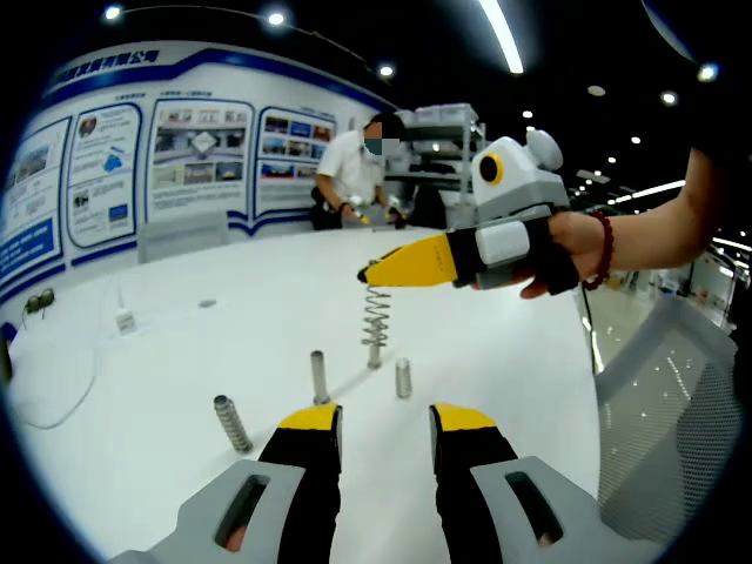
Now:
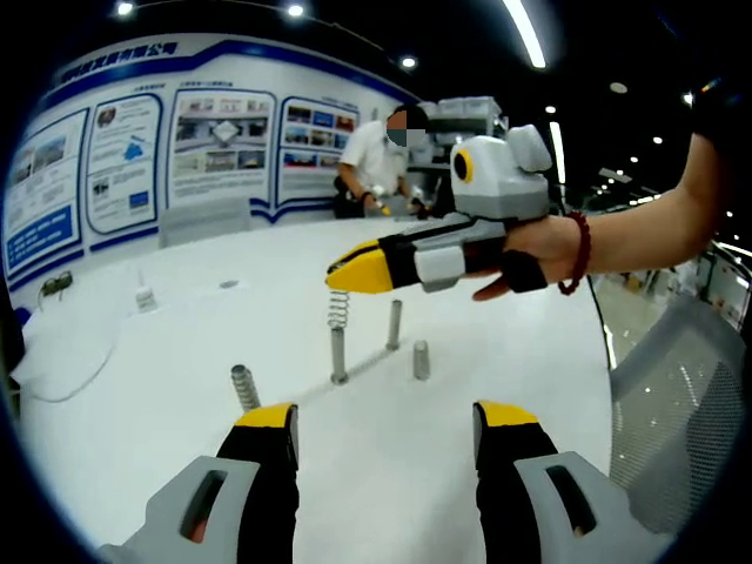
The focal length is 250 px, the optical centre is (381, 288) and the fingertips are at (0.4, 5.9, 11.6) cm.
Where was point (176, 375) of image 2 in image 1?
[161, 402]
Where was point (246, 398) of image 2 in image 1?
[230, 428]
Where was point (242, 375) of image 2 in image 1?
[225, 406]
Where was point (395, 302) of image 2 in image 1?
[376, 320]
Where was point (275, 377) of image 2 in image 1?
[258, 403]
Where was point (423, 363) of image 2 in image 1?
[406, 381]
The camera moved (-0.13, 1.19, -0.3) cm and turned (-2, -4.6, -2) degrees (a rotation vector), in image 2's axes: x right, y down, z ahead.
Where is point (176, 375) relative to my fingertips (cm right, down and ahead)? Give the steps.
Same point in image 1: (161, 402)
Lens distortion: too large to triangulate
Estimated depth ~ 18.8 cm
Right of the camera ~ -21.9 cm
Down from the camera ~ 9.4 cm
Offset = (right, down, depth) - fingertips = (-21.9, 9.4, 18.8) - (0.4, 5.9, 11.6) = (-22.3, 3.5, 7.2) cm
Between the fingers? no
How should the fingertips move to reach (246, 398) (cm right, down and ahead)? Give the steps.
Same point in image 1: (230, 428)
Lens distortion: too large to triangulate
Estimated depth ~ 14.8 cm
Right of the camera ~ -9.7 cm
Down from the camera ~ 8.0 cm
Offset = (right, down, depth) - fingertips = (-9.7, 8.0, 14.8) - (0.4, 5.9, 11.6) = (-10.1, 2.1, 3.2) cm
Between the fingers? no
